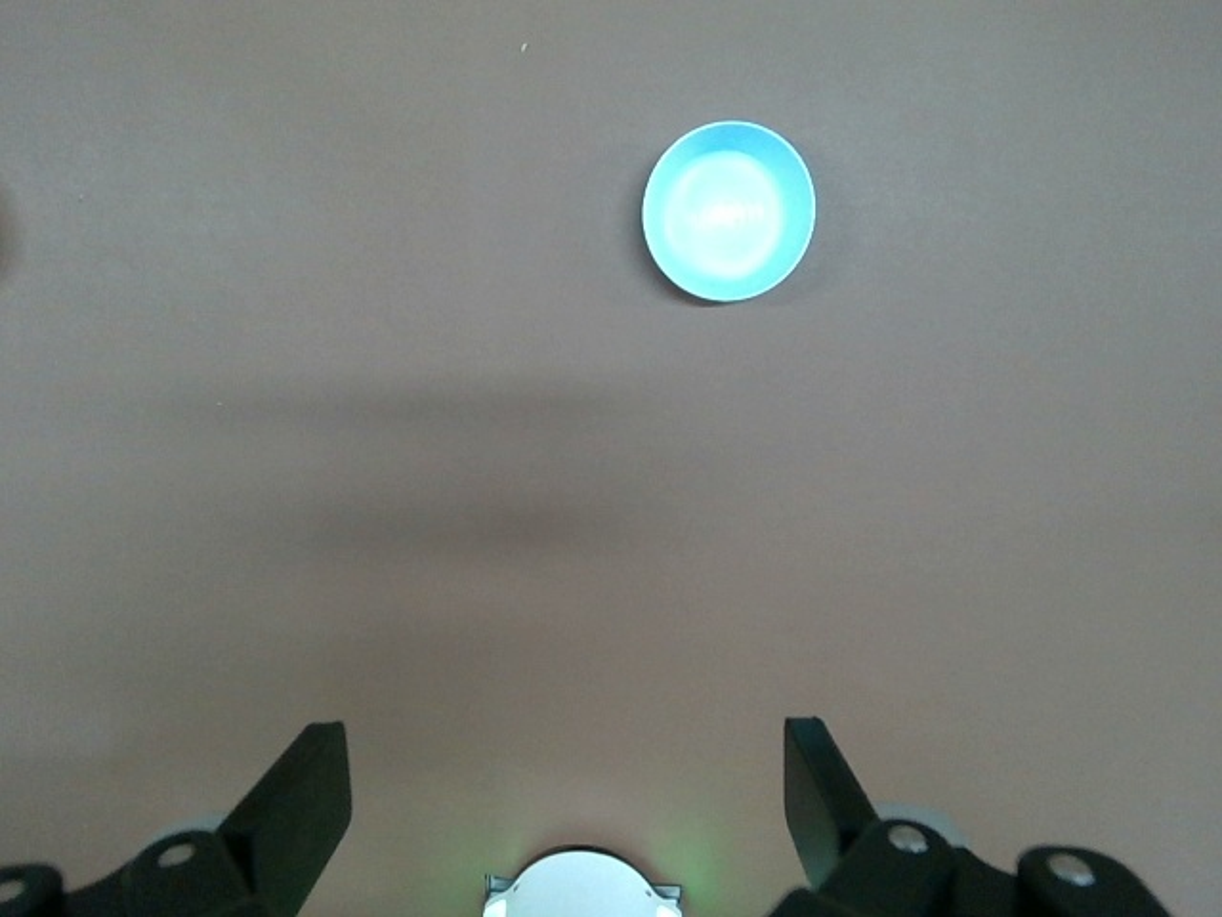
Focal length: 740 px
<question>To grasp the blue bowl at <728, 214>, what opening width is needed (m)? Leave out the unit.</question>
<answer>0.12</answer>
